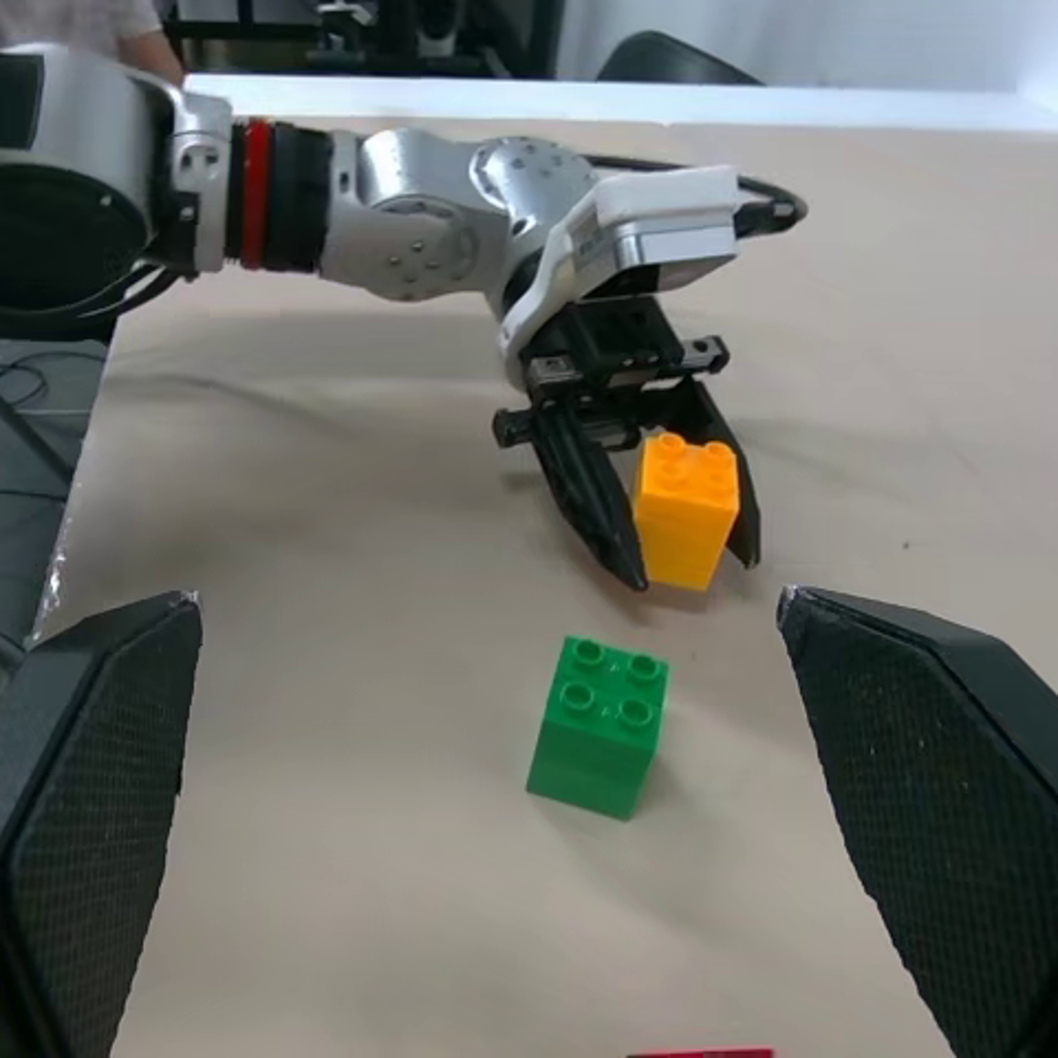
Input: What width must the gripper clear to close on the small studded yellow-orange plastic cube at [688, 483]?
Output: About 3.3 centimetres.
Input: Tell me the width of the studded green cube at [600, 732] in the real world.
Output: About 2.9 centimetres.
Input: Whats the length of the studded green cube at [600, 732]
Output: About 4.6 centimetres.
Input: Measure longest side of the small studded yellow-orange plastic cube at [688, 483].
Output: About 4.9 centimetres.
